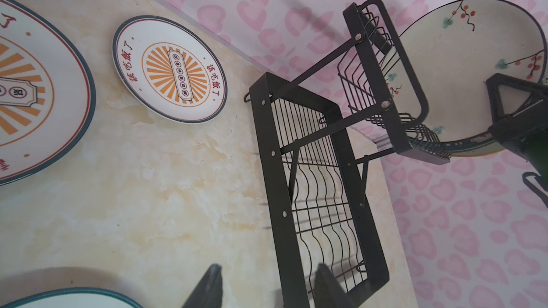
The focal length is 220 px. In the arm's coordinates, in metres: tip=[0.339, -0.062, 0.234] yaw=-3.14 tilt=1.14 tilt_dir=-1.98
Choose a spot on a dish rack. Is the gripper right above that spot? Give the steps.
Dish rack: at (275, 191)
Where the gripper would land: (126, 284)
Error right in the image ≈ 0.174 m
Error up in the image ≈ 0.124 m
Image right, in the arm's axes = (cos(yaw), sin(yaw)) = (cos(-3.14), sin(-3.14)) = (-1.000, -0.002)
Image up, in the arm's axes = (-sin(yaw), cos(yaw)) = (0.002, -1.000)
Move = error right × image right + error up × image up = 0.174 × (-1.000, -0.002) + 0.124 × (0.002, -1.000) = (-0.174, -0.124) m
New position = tip + move = (0.339, -0.062) + (-0.174, -0.124) = (0.165, -0.186) m
Length of the move = √((-0.174)² + (-0.124)²) = 0.214 m
Lined up (within 0.02 m)? 0.214 ≥ 0.02, so no
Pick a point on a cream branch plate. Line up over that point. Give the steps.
Cream branch plate: at (468, 63)
Where the gripper would land: (126, 284)
Error right in the image ≈ 0.318 m
Error up in the image ≈ 0.272 m
Image right, in the arm's axes = (cos(yaw), sin(yaw)) = (cos(-3.14), sin(-3.14)) = (-1.000, -0.002)
Image up, in the arm's axes = (-sin(yaw), cos(yaw)) = (0.002, -1.000)
Move = error right × image right + error up × image up = 0.318 × (-1.000, -0.002) + 0.272 × (0.002, -1.000) = (-0.317, -0.273) m
New position = tip + move = (0.339, -0.062) + (-0.317, -0.273) = (0.022, -0.335) m
Length of the move = √((-0.317)² + (-0.273)²) = 0.418 m
Lined up before moving (within 0.02 m)? 0.418 ≥ 0.02, so no
